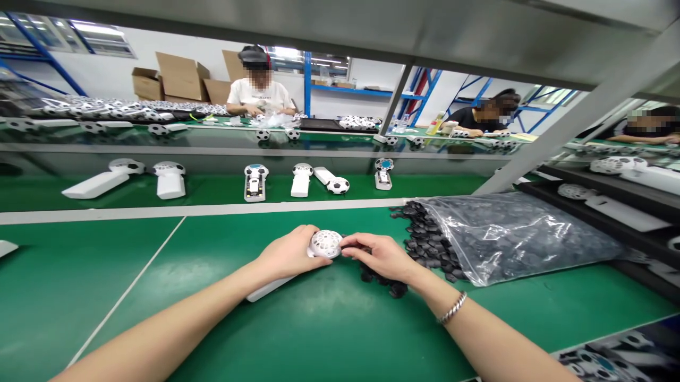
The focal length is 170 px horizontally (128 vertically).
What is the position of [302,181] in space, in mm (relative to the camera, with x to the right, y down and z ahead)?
(-94, -38, 487)

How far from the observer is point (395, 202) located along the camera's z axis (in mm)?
459

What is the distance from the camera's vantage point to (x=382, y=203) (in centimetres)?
45.9

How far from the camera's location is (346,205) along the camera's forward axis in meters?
0.448

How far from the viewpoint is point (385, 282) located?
0.280 meters

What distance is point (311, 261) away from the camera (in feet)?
0.816

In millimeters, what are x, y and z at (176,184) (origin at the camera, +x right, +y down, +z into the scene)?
(-402, -21, 422)

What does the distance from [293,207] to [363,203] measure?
187 mm

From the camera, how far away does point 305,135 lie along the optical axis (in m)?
3.125

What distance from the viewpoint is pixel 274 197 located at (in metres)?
0.474

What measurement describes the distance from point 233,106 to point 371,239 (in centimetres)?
150.6

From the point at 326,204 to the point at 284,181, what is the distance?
22.1 centimetres

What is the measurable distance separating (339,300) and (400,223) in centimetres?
24.6

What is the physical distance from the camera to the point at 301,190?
459 millimetres

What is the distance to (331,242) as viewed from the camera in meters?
0.288

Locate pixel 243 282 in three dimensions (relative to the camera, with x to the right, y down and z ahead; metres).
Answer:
(-0.108, 0.144, 0.197)
